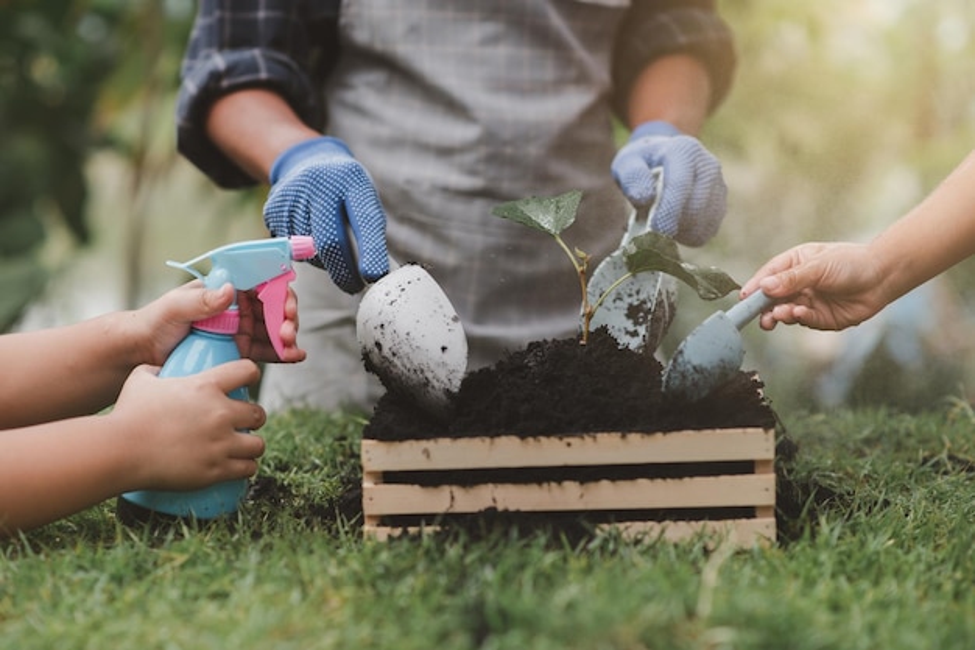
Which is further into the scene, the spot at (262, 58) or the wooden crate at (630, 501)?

spot at (262, 58)

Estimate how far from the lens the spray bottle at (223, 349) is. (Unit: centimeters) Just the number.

133.0

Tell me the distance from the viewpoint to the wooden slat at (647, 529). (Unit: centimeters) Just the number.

124.2

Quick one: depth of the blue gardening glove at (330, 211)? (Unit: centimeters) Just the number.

140.6

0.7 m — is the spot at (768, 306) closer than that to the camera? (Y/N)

N

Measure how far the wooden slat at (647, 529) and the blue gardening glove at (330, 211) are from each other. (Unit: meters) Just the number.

0.392

